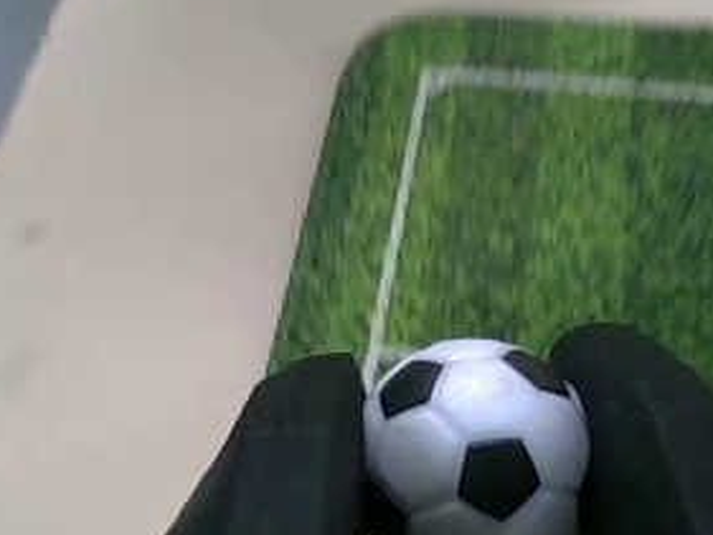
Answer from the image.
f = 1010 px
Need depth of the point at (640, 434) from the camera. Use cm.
approx. 7.5 cm
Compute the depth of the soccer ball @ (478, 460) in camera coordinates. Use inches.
approx. 3.1 in
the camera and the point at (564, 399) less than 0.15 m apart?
yes
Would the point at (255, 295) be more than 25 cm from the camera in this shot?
no
